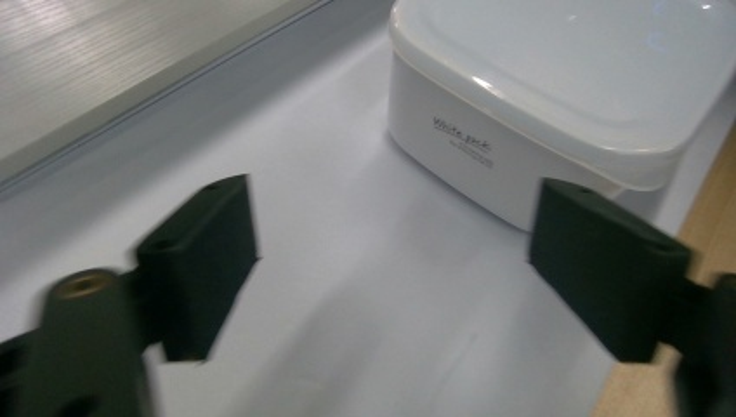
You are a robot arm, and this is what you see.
(1) Where along the depth axis is the spot at (183, 251), counting from the camera in inches? Digits only.
Solution: 2.8
(2) What distance separates the spot at (183, 251) from the spot at (344, 398) in inches? Digits only.
Solution: 3.4
(3) What's the camera depth reading for the spot at (622, 87) in inches? Digits only.
Solution: 5.0
(4) How far off is the spot at (450, 297) from the spot at (584, 397) in inches? Digits only.
Solution: 2.2
(5) Which is closest to the camera between the spot at (344, 398) and the spot at (450, 297)?
Solution: spot at (344, 398)
(6) Which of the spot at (584, 397) and the spot at (49, 103) is the camera farther from?
Solution: spot at (49, 103)
(7) I'd like the distance from the camera to the spot at (370, 284). Give it in inches. Digits only.
Solution: 6.0
